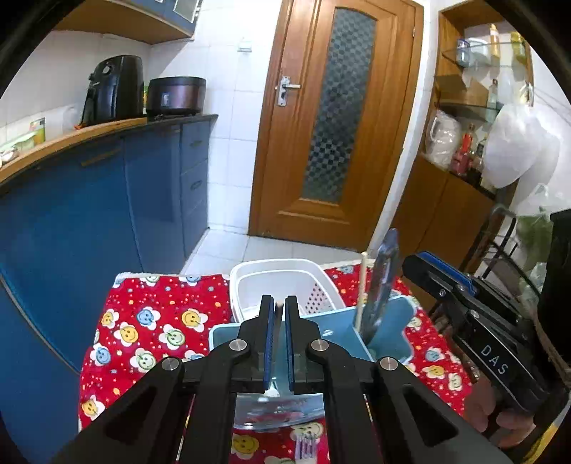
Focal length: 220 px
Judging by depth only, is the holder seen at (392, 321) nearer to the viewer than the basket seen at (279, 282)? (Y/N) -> Y
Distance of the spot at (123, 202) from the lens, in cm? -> roughly 53.6 cm
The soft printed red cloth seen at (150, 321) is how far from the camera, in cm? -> roughly 27.5 cm
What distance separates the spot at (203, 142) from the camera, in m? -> roughly 1.088 m
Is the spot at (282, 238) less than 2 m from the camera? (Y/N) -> Y
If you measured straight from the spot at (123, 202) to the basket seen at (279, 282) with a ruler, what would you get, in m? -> roughly 0.551 m
